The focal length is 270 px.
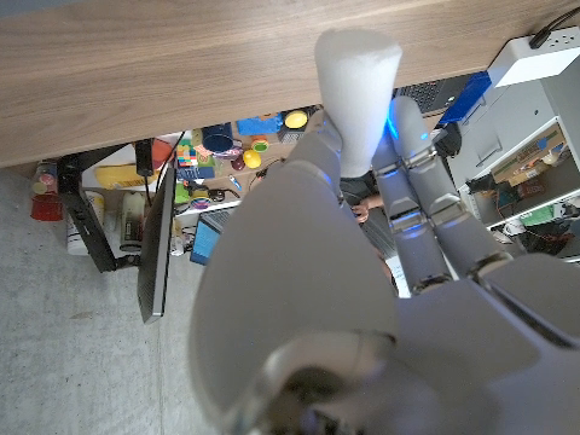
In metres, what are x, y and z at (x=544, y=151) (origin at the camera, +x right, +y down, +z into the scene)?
(1.361, -0.323, 1.331)

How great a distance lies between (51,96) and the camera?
0.47 meters

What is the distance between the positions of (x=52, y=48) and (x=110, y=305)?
1013 millimetres

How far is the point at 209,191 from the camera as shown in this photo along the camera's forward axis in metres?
1.22

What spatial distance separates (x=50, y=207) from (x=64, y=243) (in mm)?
168

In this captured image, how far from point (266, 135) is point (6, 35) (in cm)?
58.7

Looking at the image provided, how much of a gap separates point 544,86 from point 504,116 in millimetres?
306

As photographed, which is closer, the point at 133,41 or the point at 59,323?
the point at 133,41

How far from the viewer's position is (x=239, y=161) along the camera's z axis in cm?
97.6

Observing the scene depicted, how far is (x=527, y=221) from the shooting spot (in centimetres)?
155.0

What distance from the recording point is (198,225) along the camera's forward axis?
148.1 centimetres

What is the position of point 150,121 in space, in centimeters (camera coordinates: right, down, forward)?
(-26.3, -16.7, 54.7)

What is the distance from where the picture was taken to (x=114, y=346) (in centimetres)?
111.8

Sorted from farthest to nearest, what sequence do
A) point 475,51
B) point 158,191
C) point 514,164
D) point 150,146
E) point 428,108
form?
point 514,164 → point 428,108 → point 158,191 → point 150,146 → point 475,51

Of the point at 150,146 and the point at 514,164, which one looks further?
the point at 514,164

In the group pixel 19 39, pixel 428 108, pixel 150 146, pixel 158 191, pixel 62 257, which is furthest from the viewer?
pixel 62 257

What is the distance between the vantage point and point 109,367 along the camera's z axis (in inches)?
42.20

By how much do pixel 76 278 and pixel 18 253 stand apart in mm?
199

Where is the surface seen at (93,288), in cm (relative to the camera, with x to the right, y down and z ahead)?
(-74.8, 25.3, 109.0)

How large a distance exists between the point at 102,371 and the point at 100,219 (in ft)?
1.71

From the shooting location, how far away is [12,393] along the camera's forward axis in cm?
76.0

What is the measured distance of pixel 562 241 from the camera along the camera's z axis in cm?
161.8

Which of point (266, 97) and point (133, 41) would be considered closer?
point (133, 41)
